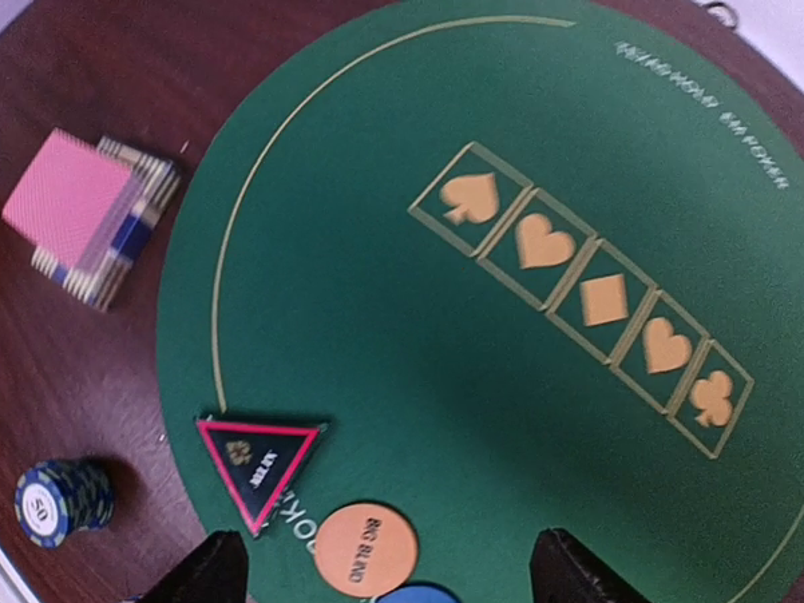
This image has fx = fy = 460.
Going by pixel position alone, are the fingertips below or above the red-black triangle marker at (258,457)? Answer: below
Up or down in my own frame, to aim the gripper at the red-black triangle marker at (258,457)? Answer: down
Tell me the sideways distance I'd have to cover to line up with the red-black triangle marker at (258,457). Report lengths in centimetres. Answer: 6.0 cm to the left
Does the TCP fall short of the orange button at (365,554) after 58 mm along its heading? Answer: yes
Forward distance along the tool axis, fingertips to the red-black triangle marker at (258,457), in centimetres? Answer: about 9.6 cm
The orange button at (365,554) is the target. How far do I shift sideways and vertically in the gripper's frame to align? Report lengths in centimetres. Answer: 1.0 cm to the left / 9.7 cm down
